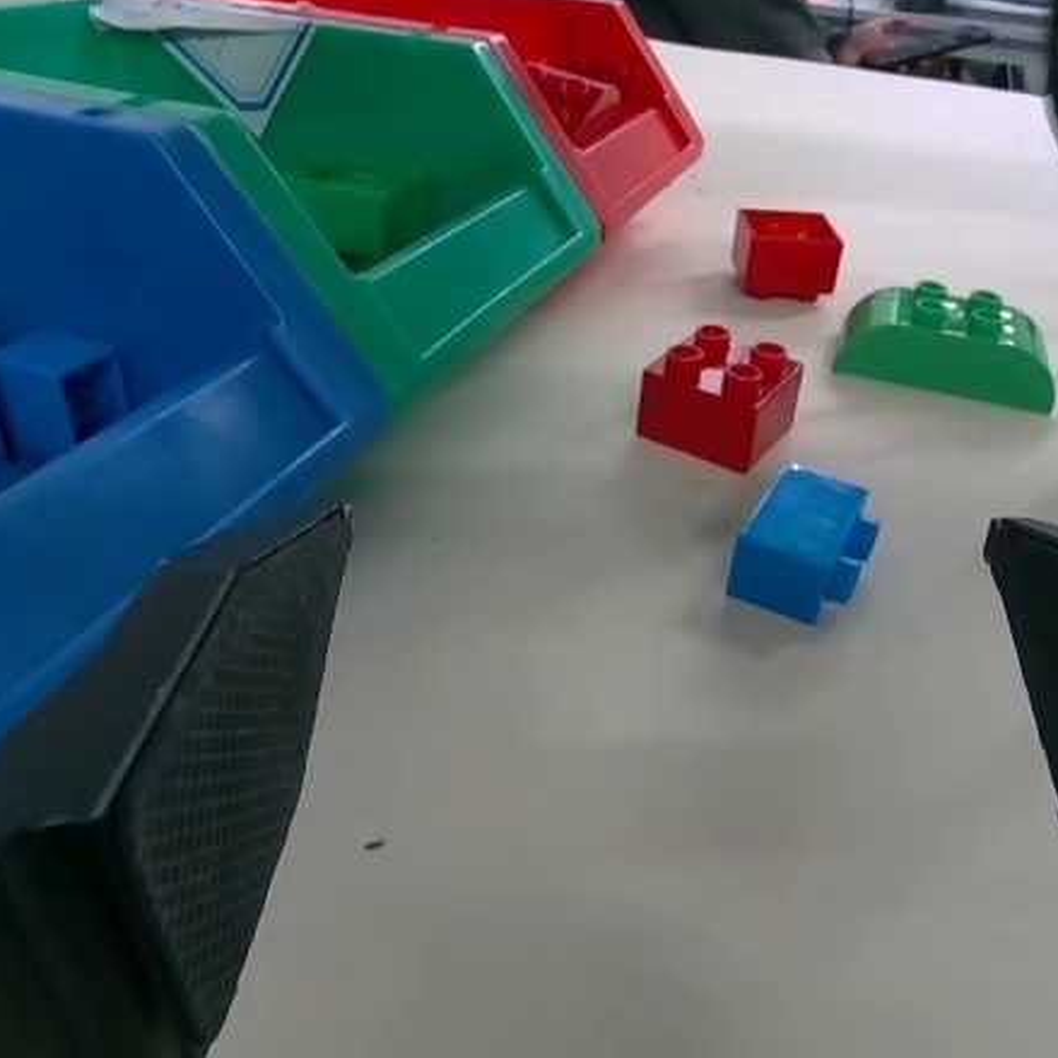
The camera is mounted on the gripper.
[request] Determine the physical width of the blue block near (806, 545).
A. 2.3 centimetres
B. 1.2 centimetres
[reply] A
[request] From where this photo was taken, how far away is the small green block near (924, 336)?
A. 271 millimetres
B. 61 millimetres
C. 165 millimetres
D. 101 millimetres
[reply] A
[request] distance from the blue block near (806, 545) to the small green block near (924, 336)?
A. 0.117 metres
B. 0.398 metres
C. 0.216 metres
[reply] A
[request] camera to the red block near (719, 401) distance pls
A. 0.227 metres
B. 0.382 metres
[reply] A
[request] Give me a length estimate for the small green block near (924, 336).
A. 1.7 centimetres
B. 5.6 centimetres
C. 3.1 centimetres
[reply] B
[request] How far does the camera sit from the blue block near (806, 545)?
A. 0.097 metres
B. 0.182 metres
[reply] B
